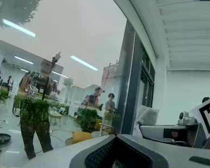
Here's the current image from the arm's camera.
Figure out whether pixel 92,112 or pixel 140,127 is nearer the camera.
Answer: pixel 140,127
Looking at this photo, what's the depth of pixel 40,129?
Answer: approximately 41.6 cm
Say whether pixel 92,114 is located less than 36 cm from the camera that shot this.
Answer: no
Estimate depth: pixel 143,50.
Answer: approximately 116.2 cm
